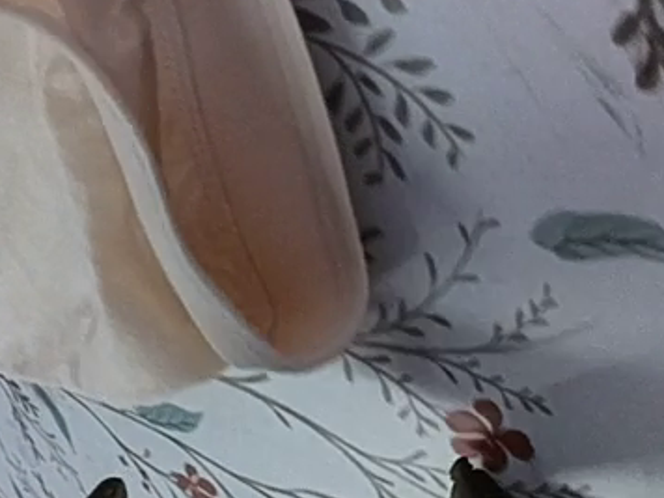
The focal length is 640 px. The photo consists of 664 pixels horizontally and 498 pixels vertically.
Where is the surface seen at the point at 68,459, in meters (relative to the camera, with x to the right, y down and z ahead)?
(-0.091, 0.077, 0.204)

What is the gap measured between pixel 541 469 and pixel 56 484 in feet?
0.649

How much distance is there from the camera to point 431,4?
7.9cm

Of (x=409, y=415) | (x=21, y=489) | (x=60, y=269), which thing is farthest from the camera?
(x=21, y=489)

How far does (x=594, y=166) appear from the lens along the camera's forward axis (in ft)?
0.244

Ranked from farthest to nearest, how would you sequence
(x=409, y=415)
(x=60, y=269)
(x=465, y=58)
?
(x=60, y=269) > (x=409, y=415) > (x=465, y=58)

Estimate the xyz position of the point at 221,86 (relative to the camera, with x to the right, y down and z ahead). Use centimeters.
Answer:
(-1.7, -2.5, 9.4)

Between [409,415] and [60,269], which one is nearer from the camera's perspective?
[409,415]

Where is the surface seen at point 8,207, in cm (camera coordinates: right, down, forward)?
(-8.0, -0.9, 14.4)

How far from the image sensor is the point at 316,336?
0.094 meters

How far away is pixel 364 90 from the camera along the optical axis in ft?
0.294

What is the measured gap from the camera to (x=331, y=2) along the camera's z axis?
8.8 centimetres

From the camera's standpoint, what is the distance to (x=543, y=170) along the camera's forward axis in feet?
0.257

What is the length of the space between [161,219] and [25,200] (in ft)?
0.237

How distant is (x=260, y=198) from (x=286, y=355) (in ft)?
0.078

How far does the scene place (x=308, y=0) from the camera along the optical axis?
0.294 feet

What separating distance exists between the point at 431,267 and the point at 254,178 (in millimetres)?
30

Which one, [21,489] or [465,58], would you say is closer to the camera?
[465,58]

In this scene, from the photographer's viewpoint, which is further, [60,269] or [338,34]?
[60,269]

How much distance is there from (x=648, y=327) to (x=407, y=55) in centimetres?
4.9

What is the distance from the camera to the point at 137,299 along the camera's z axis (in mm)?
109

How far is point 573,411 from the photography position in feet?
0.286
